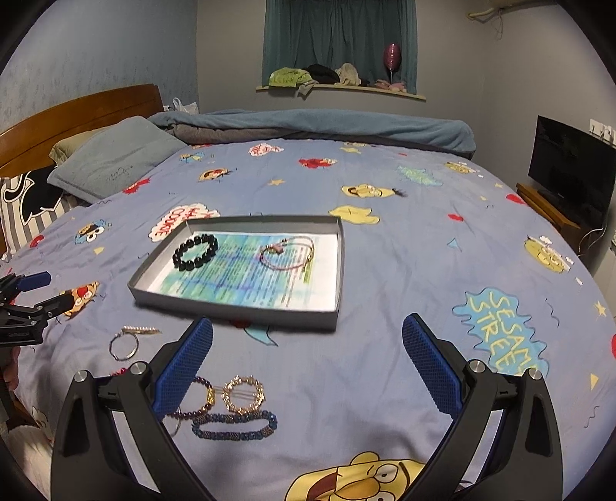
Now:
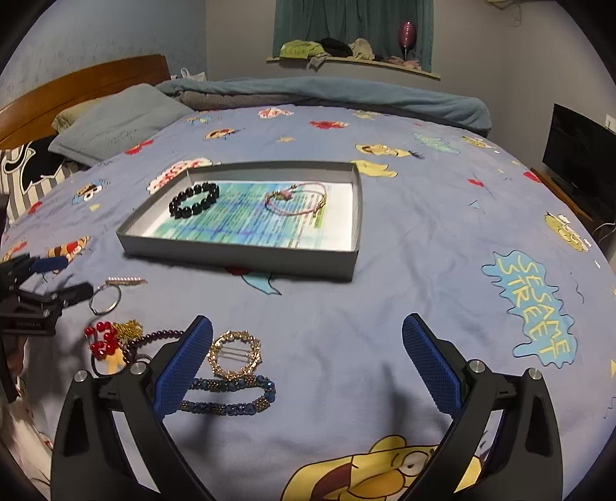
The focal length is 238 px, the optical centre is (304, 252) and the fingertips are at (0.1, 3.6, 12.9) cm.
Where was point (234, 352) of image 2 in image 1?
[243, 392]
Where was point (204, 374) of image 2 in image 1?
[220, 410]
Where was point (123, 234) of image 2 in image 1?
[133, 287]
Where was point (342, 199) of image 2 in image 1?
[328, 251]
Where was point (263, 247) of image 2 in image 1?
[260, 306]
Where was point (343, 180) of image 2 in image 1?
[329, 231]
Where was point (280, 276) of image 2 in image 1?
[276, 328]
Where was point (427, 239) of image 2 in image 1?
[403, 287]
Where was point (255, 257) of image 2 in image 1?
[254, 314]
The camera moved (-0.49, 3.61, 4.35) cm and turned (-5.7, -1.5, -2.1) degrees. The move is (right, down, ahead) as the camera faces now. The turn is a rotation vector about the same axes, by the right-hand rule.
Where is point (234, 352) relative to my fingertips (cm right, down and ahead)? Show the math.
Match in image 1: (243, 392)
Lens distortion: too large to triangulate
Depth by eye ≈ 15.5 cm
Right of the camera ≈ -5.1 cm
Down from the camera ≈ 7.1 cm
Offset = (right, down, depth) − fingertips = (-5.1, 7.1, 15.5) − (0.1, 3.6, 12.9) = (-5.2, 3.5, 2.6) cm
Would closing now pinch that exact spot? no
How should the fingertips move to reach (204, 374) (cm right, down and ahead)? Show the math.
Match in image 1: (220, 410)
Lens distortion: too large to triangulate
Depth by eye ≈ 14.1 cm
Right of the camera ≈ -7.1 cm
Down from the camera ≈ 8.6 cm
Offset = (right, down, depth) − fingertips = (-7.1, 8.6, 14.1) − (0.1, 3.6, 12.9) = (-7.2, 5.0, 1.2) cm
Would closing now pinch that exact spot? no
